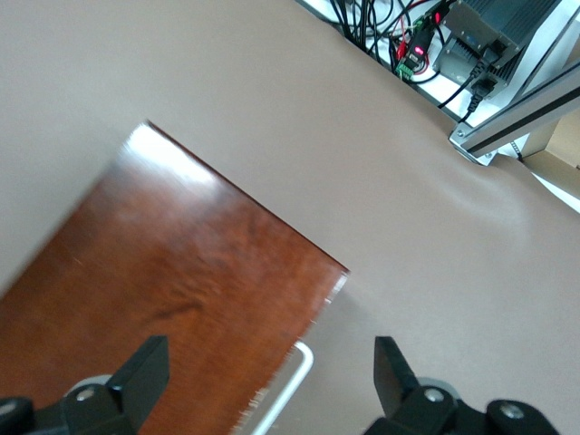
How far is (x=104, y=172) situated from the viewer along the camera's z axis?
346 millimetres

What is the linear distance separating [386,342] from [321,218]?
43.2 cm

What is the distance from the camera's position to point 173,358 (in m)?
0.328

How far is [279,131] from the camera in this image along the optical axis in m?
0.582

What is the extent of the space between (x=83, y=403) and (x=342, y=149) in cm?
53.2

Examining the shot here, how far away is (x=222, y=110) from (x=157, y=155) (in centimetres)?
25.8

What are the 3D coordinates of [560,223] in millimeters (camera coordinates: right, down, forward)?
(458, 3, 595)

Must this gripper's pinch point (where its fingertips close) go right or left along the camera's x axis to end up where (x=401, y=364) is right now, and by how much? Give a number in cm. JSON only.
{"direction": "right", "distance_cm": 4.9}

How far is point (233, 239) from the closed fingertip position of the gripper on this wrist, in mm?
192

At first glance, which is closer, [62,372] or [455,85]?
[62,372]

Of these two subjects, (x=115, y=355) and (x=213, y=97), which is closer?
(x=115, y=355)

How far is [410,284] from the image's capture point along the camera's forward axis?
1.857 ft

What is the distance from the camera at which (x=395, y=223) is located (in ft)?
1.890

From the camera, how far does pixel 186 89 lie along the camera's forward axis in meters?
0.580

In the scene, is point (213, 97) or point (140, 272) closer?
point (140, 272)

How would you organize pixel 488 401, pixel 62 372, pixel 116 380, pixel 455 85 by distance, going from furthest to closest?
pixel 455 85 > pixel 488 401 > pixel 62 372 > pixel 116 380

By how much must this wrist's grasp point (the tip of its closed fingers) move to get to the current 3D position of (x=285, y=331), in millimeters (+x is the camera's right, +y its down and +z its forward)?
(3, 43, 172)

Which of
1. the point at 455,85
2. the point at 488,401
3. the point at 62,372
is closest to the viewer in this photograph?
the point at 62,372

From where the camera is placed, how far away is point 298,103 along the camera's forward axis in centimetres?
58.9

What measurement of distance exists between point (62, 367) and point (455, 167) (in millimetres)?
604

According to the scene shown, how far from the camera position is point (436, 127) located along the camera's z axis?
60.0 centimetres

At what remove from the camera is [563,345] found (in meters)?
0.572

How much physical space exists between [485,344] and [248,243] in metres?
0.453

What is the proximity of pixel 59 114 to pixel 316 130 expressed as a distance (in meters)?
0.418

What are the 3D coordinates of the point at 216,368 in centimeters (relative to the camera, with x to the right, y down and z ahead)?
(-7.2, 13.8, 32.9)

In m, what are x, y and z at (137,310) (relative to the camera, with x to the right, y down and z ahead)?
(-0.147, 0.084, 0.331)

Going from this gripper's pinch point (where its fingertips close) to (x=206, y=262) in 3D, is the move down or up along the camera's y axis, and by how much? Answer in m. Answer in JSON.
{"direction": "up", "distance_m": 0.023}
